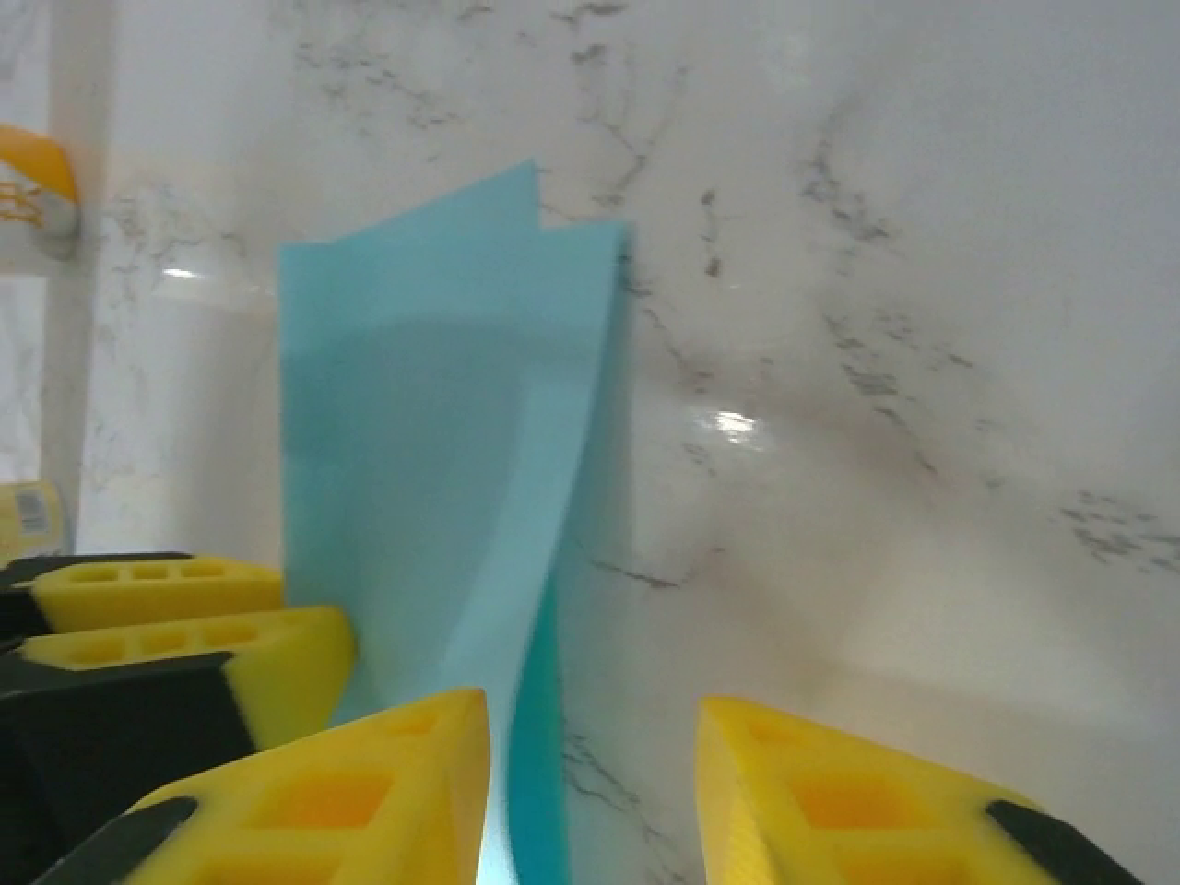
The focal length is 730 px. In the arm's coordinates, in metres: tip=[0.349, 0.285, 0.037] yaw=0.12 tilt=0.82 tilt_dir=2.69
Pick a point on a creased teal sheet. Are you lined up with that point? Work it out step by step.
Creased teal sheet: at (445, 332)
Spot straight below the gripper: (700, 681)
Gap right in the picture ≈ -0.060 m
Gap up in the picture ≈ 0.059 m
Picture right, in the arm's axes = (cos(yaw), sin(yaw)) = (cos(0.12), sin(0.12)) = (0.993, 0.120)
Picture up, in the arm's axes = (-sin(yaw), cos(yaw)) = (-0.120, 0.993)
Move = gap right × picture right + gap up × picture up = -0.060 × (0.993, 0.120) + 0.059 × (-0.120, 0.993) = (-0.067, 0.051) m
Target = tip + move = (0.349, 0.285) + (-0.067, 0.051) = (0.282, 0.336) m
Distance to move = √((-0.067)² + 0.051²) = 0.084 m
Lined up (within 0.02 m)? 0.084 ≥ 0.02, so no
